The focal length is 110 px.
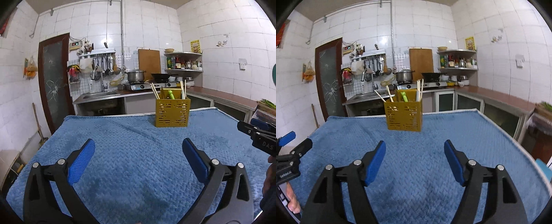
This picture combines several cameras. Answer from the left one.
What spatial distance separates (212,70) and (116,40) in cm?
168.0

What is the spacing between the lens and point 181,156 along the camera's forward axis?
11.01 inches

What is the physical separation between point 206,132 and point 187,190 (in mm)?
295

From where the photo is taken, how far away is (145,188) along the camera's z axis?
0.192 metres

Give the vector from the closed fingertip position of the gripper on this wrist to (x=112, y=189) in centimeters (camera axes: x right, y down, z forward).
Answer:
(-5.7, 14.7, 5.8)

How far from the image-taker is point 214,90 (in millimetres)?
1345

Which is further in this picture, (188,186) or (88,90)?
(88,90)

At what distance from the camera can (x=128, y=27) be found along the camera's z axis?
145.9 centimetres

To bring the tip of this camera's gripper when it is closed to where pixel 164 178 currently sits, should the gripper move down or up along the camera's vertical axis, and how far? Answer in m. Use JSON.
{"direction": "down", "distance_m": 0.134}

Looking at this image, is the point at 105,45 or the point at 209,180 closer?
the point at 209,180

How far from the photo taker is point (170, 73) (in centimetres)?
192.3

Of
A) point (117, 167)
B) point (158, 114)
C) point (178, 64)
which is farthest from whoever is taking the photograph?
point (178, 64)

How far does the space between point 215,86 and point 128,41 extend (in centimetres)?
165.8

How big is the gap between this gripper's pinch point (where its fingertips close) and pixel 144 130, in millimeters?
315

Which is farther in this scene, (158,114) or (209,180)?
(158,114)

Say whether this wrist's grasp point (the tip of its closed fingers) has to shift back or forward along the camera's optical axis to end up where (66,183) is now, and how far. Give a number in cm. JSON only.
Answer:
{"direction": "back", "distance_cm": 8.9}

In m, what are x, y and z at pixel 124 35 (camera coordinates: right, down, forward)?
(-0.220, -1.259, 1.486)

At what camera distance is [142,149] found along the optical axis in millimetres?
328

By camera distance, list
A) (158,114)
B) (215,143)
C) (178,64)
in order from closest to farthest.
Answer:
(215,143) < (158,114) < (178,64)

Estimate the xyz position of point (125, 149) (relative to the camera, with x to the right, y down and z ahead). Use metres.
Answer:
(-0.039, 0.130, 0.333)

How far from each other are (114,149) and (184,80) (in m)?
2.028

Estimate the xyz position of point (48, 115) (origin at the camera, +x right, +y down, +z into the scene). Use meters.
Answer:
(-1.621, 0.099, 1.430)

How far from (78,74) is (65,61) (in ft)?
1.149

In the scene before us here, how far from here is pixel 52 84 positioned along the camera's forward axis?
132.6 cm

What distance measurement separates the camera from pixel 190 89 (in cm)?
139.9

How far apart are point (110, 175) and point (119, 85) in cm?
154.9

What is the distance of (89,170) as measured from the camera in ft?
0.777
